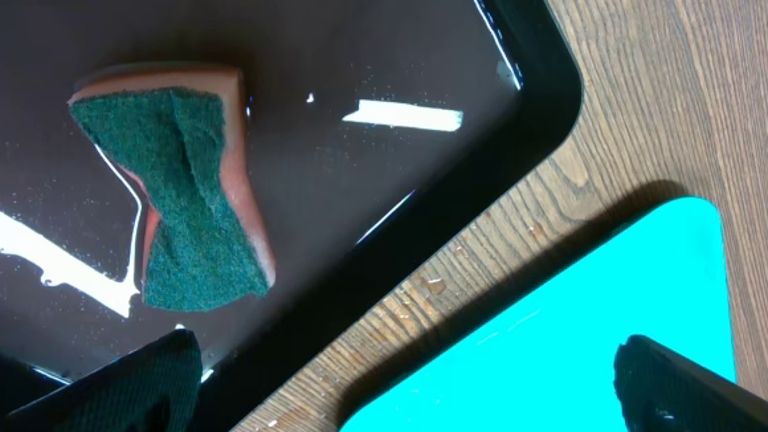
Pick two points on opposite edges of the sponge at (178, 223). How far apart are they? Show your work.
True size ≈ 9.3 cm
Endpoints: (151, 71), (194, 310)
Apparent size = √((194 − 151)² + (310 − 71)²) = 243 px
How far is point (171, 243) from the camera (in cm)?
16.1
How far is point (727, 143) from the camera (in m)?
0.288
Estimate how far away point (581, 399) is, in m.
0.350
